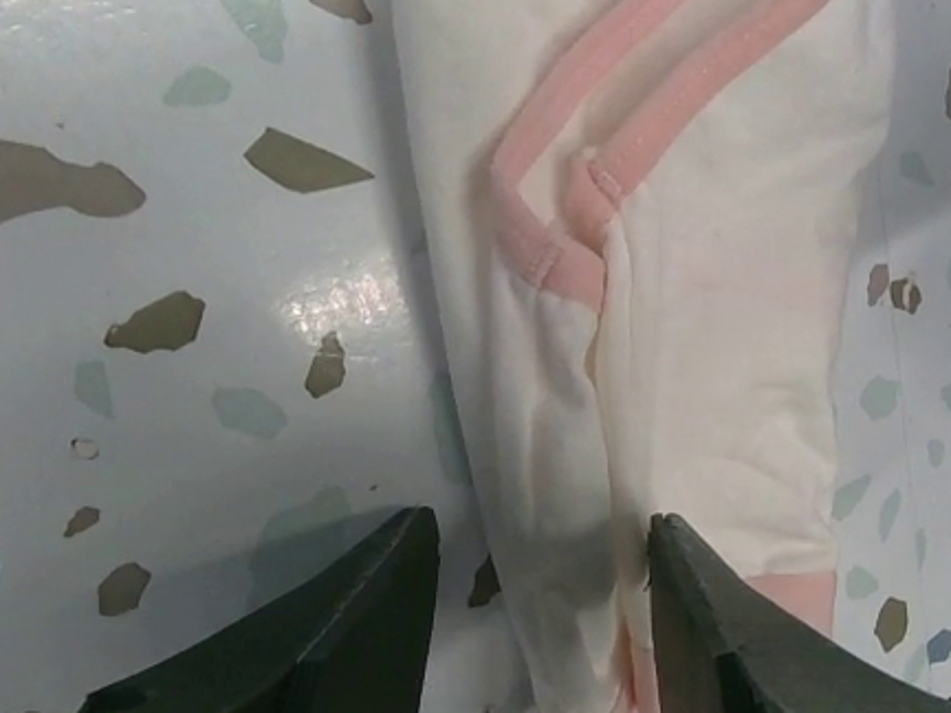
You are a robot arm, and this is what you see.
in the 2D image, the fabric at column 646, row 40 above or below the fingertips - Above
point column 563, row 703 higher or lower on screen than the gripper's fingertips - Lower
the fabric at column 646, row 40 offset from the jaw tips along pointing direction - 0.05 meters
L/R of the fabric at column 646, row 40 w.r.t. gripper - Right
